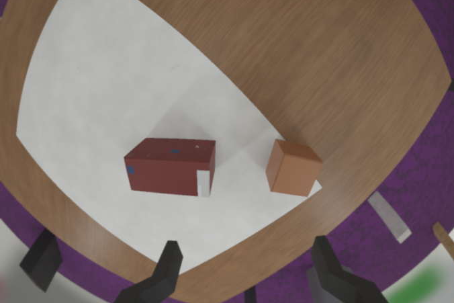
- How far is the cube at <292, 168> from the end of the gripper fingers?
- Roughly 0.081 m.
- How far is the surface at <375, 143> from the end of the gripper fingers?
- Roughly 0.200 m.
- How far is the box at <172, 166> from the end of the gripper fingers?
- Roughly 0.086 m.
- How far is the surface at <56, 200> from the end of the gripper fingers?
- Roughly 0.372 m.
- How far is the surface at <123, 123> from the end of the gripper fingers?
- Roughly 0.178 m.
